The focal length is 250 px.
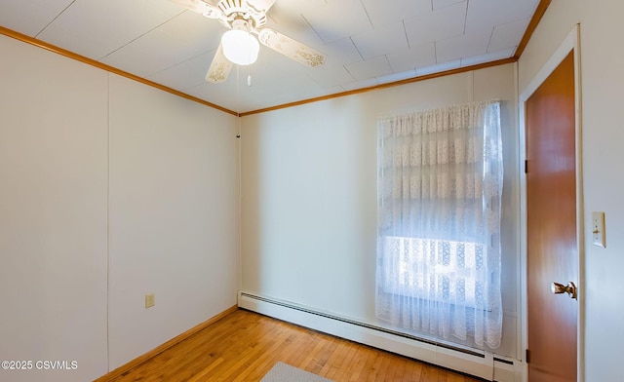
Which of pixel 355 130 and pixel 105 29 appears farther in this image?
pixel 355 130

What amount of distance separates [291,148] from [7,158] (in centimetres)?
202

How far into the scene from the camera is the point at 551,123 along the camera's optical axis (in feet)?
4.14

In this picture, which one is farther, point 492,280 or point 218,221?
point 218,221

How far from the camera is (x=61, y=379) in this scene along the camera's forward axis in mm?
1652

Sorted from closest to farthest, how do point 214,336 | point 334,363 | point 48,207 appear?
1. point 48,207
2. point 334,363
3. point 214,336

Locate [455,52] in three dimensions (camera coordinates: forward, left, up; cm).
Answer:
(170, -98, 94)

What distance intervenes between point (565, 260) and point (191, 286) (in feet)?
9.08

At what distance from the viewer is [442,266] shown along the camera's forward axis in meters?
1.91

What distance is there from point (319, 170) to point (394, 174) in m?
0.77

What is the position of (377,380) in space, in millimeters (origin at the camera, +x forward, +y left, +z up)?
(1849, -485, -1396)

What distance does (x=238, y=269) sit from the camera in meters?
3.03

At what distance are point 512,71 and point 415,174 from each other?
959 mm

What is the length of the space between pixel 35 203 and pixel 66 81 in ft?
2.72

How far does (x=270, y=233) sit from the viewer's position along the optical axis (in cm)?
285

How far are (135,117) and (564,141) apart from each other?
9.11ft

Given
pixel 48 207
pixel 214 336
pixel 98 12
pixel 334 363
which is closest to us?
pixel 98 12

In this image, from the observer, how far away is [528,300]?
1.62 metres

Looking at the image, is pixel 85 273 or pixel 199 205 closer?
pixel 85 273

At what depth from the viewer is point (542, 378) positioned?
1.40 metres

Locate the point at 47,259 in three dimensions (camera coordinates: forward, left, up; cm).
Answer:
(161, 170, -44)

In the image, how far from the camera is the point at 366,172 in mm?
2303

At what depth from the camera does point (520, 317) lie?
174 centimetres
